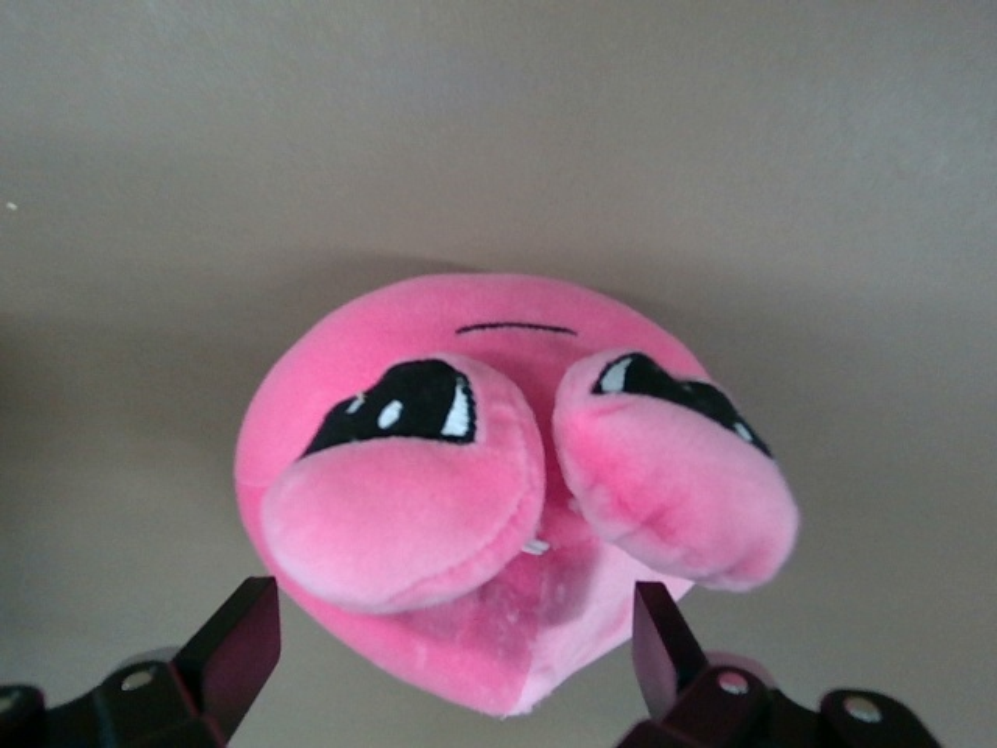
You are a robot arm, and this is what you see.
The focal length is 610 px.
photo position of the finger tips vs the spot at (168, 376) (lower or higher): lower
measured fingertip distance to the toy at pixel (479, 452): 0.054 m
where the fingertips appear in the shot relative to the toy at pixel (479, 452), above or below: below
